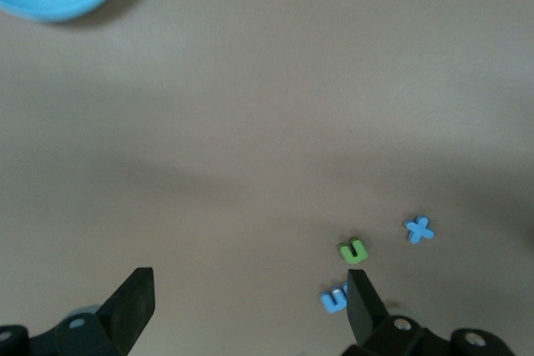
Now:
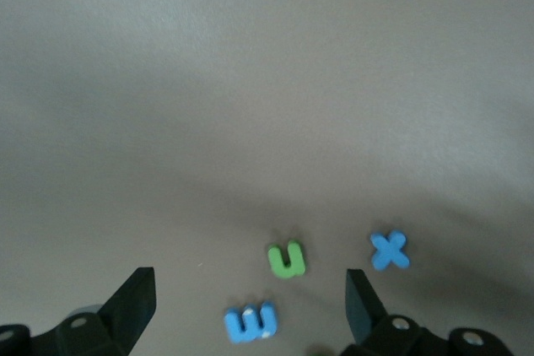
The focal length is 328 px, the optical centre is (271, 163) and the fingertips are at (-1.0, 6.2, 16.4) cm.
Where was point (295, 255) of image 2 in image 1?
[359, 247]
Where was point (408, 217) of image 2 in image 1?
[427, 204]
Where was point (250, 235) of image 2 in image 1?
[325, 241]
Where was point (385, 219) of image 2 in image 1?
[411, 210]
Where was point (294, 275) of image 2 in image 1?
[361, 260]
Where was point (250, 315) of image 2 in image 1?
[338, 293]
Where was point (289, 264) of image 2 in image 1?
[356, 254]
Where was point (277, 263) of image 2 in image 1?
[348, 255]
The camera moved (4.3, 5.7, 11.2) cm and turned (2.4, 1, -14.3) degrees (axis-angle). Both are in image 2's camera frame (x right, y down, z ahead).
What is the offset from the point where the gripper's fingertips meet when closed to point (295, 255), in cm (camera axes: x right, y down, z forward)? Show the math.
Match in image 1: (359, 247)
Lens distortion: small
Without the rotation = (359, 247) rotated by (-2.4, -1, 14.3) degrees = (329, 280)
Parallax in x = 329 - 295 = 34 px
Pixels from centre = 329 - 271 = 58 px
Depth = (focal length * move right - pixels from centre * move ahead) / parallax = (328 * 4.3 - 58 * 11.2) / 34 = (1410.4 - 649.6) / 34 = 760.8 / 34 = 22.4 cm
Right of the camera = (x - centre x) * depth / focal length = (295 - 271) * 22.4 / 328 = 1.6 cm
Down from the camera = (y - centre y) * depth / focal length = (255 - 163) * 22.4 / 328 = 6.3 cm
Offset = (right, down, depth) - fingertips = (1.6, 6.3, 22.4) - (-1.0, 6.2, 16.4) = (2.6, 0.1, 6.0) cm
Between the fingers? no
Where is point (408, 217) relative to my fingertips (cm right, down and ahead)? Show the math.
Match in image 1: (427, 204)
Lens distortion: small
Without the rotation = (427, 204) rotated by (-2.4, -1, 14.3) degrees = (405, 254)
Parallax in y = 254 - 217 = 37 px
Pixels from centre = 254 - 163 = 91 px
Depth = (focal length * move down - pixels from centre * move ahead) / parallax = (328 * 5.7 - 91 * 11.2) / 37 = (1869.6 - 1019.2) / 37 = 850.4 / 37 = 23.0 cm
Right of the camera = (x - centre x) * depth / focal length = (408 - 271) * 23.0 / 328 = 9.6 cm
Down from the camera = (y - centre y) * depth / focal length = (217 - 163) * 23.0 / 328 = 3.8 cm
Offset = (right, down, depth) - fingertips = (9.6, 3.8, 23.0) - (-1.0, 6.2, 16.4) = (10.6, -2.4, 6.6) cm
Between the fingers? no
